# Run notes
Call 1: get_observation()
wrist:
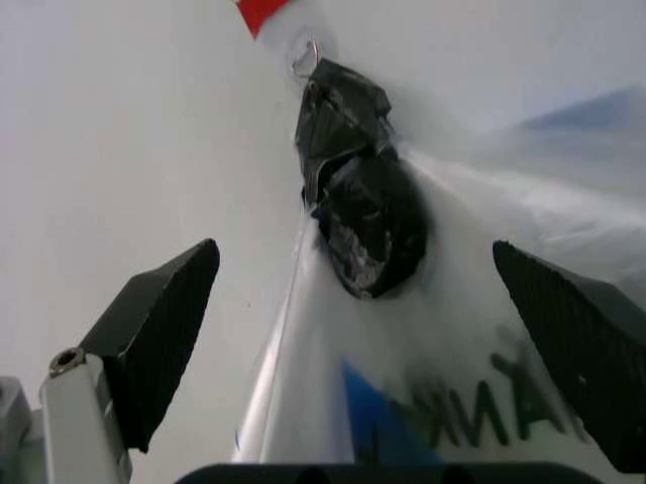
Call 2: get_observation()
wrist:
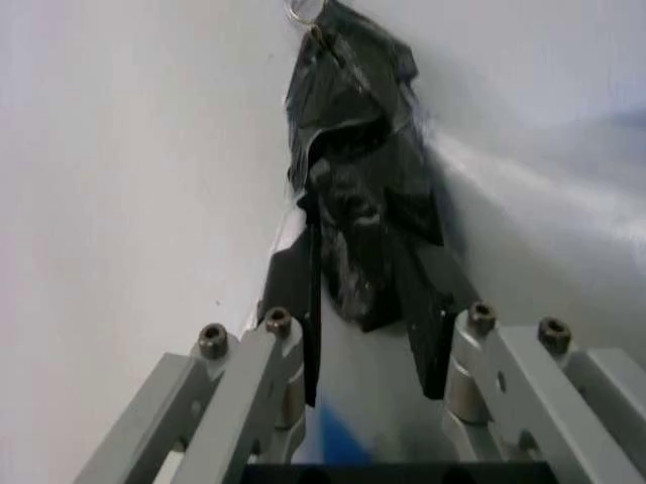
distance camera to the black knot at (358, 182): 12.8 centimetres
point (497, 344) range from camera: 7.5 centimetres
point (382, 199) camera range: 12.5 centimetres
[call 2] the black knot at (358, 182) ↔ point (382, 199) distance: 1.1 centimetres
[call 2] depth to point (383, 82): 13.4 centimetres
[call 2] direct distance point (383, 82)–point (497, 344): 9.0 centimetres
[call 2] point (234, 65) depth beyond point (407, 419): 4.4 centimetres
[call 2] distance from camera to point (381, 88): 13.3 centimetres
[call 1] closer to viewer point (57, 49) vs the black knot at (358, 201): The black knot at (358, 201)
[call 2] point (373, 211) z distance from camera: 12.6 centimetres
